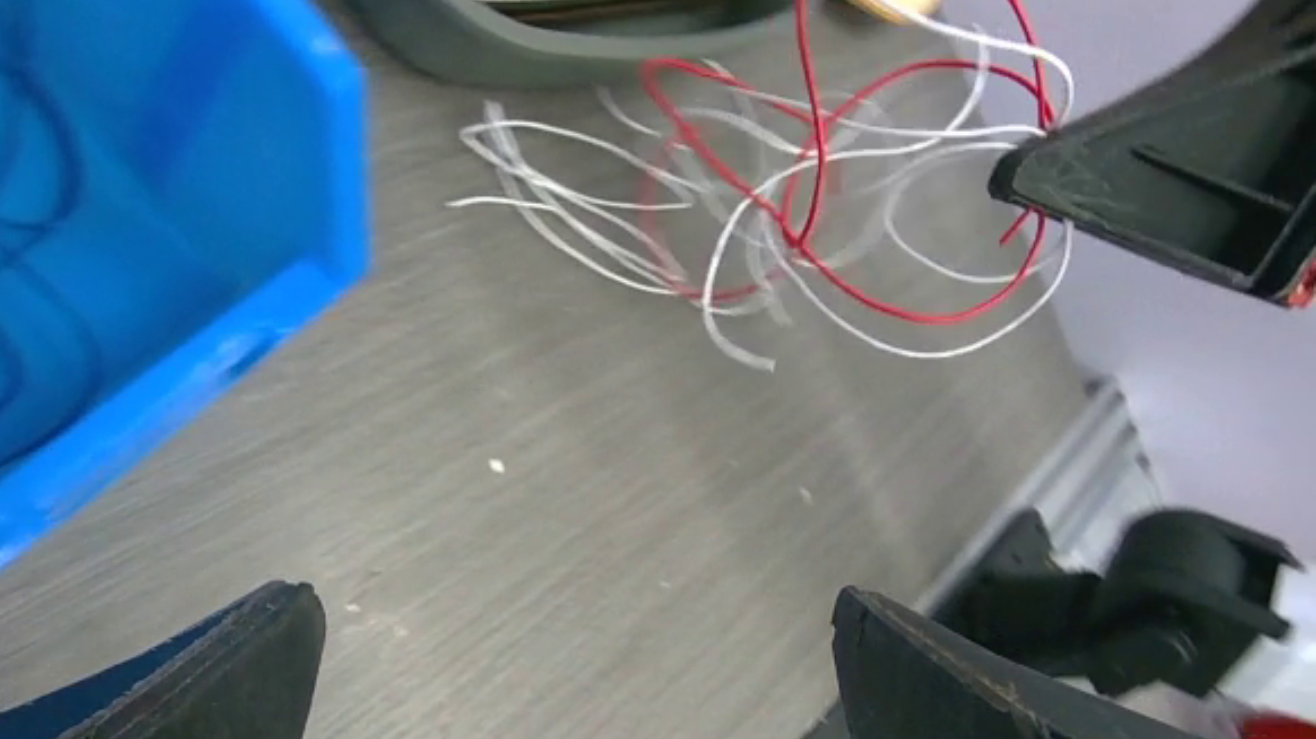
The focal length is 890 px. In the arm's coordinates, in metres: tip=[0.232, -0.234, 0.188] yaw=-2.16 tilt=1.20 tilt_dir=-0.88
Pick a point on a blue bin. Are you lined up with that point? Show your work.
Blue bin: at (118, 150)
Spot straight below the gripper: (260, 643)
Gap right in the picture ~ -0.059 m
Gap up in the picture ~ 0.148 m
Picture right, in the arm's axes = (cos(yaw), sin(yaw)) = (cos(-2.16), sin(-2.16)) = (-0.556, -0.831)
Picture up, in the arm's axes = (-sin(yaw), cos(yaw)) = (0.831, -0.556)
Move = gap right * picture right + gap up * picture up = -0.059 * (-0.556, -0.831) + 0.148 * (0.831, -0.556) = (0.156, -0.033) m
Target = tip + move = (0.232, -0.234) + (0.156, -0.033) = (0.388, -0.267) m
Length of the move = sqrt(0.156**2 + (-0.033)**2) = 0.159 m
Lined up (within 0.02 m)? 0.159 >= 0.02, so no
